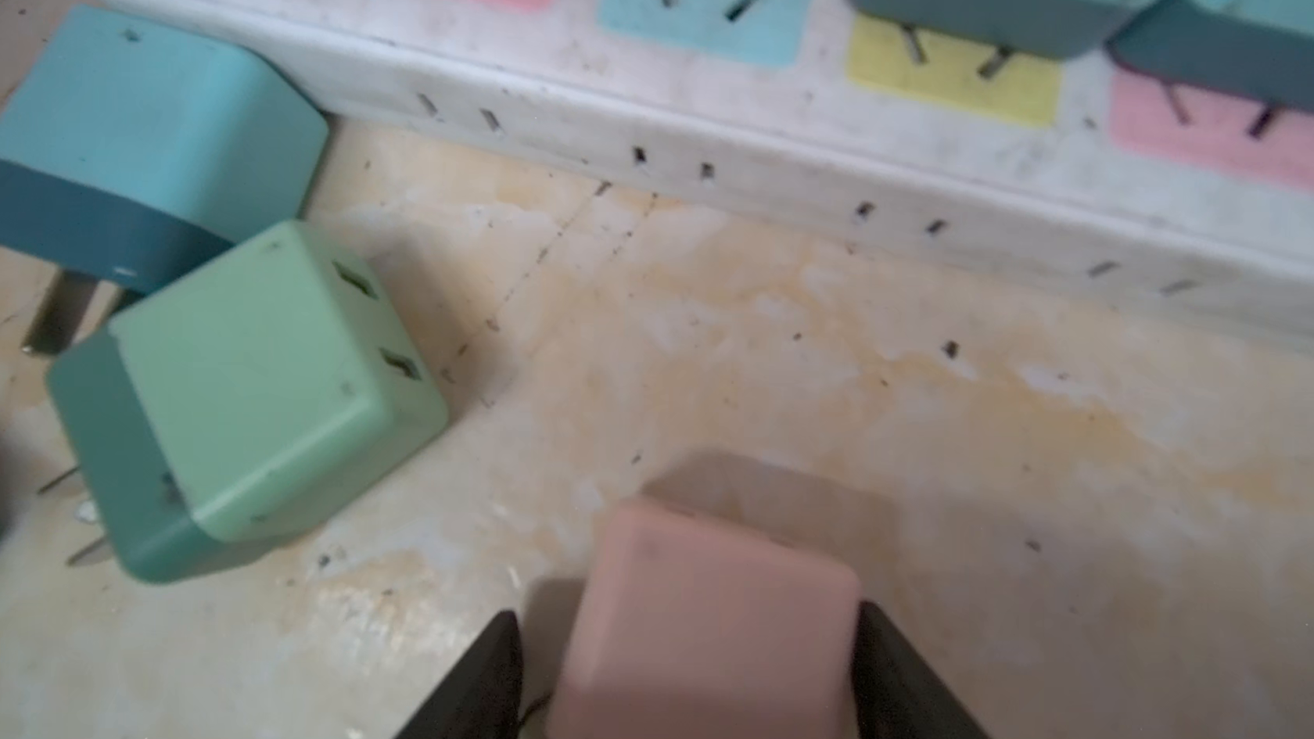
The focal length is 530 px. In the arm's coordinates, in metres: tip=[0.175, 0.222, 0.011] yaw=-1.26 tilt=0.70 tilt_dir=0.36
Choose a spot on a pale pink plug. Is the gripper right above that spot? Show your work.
Pale pink plug: pixel (711, 642)
Spot straight below the gripper: (677, 647)
Gap right in the image ≈ 0.005 m
Gap up in the image ≈ 0.007 m
Image right, in the arm's axes = (cos(yaw), sin(yaw)) = (cos(-1.26), sin(-1.26)) = (0.306, -0.952)
Image up, in the arm's axes = (-sin(yaw), cos(yaw)) = (0.952, 0.306)
Move = gap right * image right + gap up * image up = 0.005 * (0.306, -0.952) + 0.007 * (0.952, 0.306) = (0.008, -0.003) m
Goal = tip + move = (0.175, 0.222) + (0.008, -0.003) = (0.183, 0.219) m
Length of the move = sqrt(0.008^2 + (-0.003)^2) = 0.009 m
Lined up (within 0.02 m)? 0.009 < 0.02, so yes
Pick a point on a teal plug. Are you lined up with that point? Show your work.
Teal plug: pixel (138, 132)
Spot straight below the gripper: (677, 647)
Gap right in the image ≈ -0.094 m
Gap up in the image ≈ 0.081 m
Image right, in the arm's axes = (cos(yaw), sin(yaw)) = (cos(-1.26), sin(-1.26)) = (0.306, -0.952)
Image up, in the arm's axes = (-sin(yaw), cos(yaw)) = (0.952, 0.306)
Move = gap right * image right + gap up * image up = -0.094 * (0.306, -0.952) + 0.081 * (0.952, 0.306) = (0.048, 0.114) m
Goal = tip + move = (0.175, 0.222) + (0.048, 0.114) = (0.223, 0.336) m
Length of the move = sqrt(0.048^2 + 0.114^2) = 0.124 m
Lined up (within 0.02 m)? 0.124 >= 0.02, so no
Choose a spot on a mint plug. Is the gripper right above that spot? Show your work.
Mint plug: pixel (258, 392)
Spot straight below the gripper: (677, 647)
Gap right in the image ≈ -0.065 m
Gap up in the image ≈ 0.039 m
Image right, in the arm's axes = (cos(yaw), sin(yaw)) = (cos(-1.26), sin(-1.26)) = (0.306, -0.952)
Image up, in the arm's axes = (-sin(yaw), cos(yaw)) = (0.952, 0.306)
Move = gap right * image right + gap up * image up = -0.065 * (0.306, -0.952) + 0.039 * (0.952, 0.306) = (0.017, 0.074) m
Goal = tip + move = (0.175, 0.222) + (0.017, 0.074) = (0.192, 0.296) m
Length of the move = sqrt(0.017^2 + 0.074^2) = 0.076 m
Lined up (within 0.02 m)? 0.076 >= 0.02, so no
